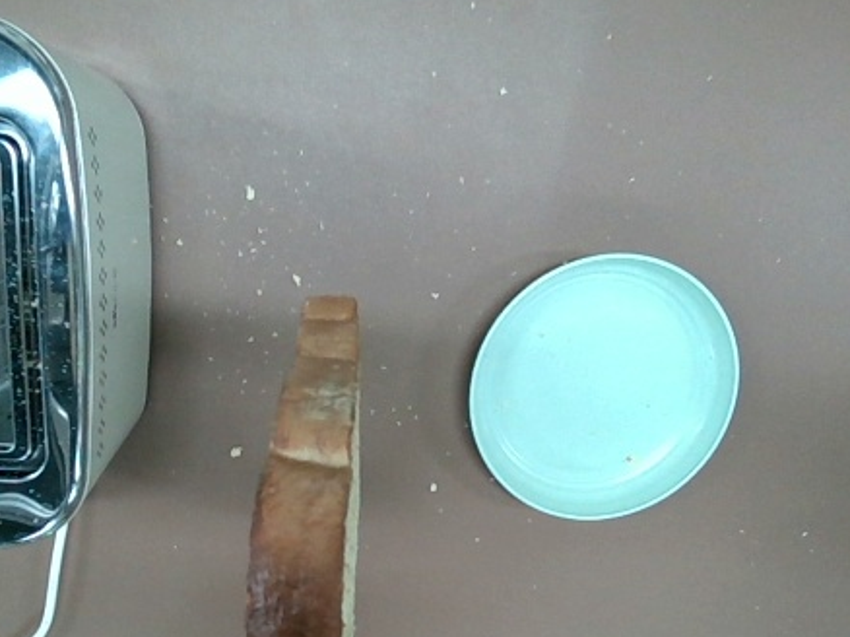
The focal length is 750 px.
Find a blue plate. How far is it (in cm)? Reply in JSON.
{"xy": [608, 368], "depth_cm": 55.3}
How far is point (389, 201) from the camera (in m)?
0.513
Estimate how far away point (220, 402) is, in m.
0.545
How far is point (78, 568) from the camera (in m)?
0.575
